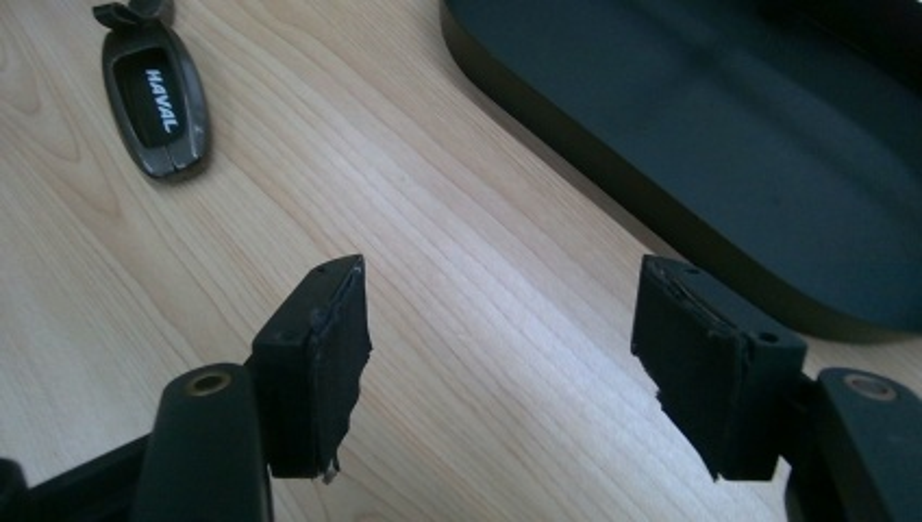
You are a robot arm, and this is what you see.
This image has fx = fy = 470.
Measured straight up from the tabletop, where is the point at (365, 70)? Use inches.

0.0 inches

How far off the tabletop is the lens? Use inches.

7.6 inches

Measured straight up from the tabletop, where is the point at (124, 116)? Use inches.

0.7 inches

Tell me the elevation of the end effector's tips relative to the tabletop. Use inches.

3.4 inches

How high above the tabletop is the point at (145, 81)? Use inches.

0.7 inches

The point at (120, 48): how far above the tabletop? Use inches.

0.8 inches

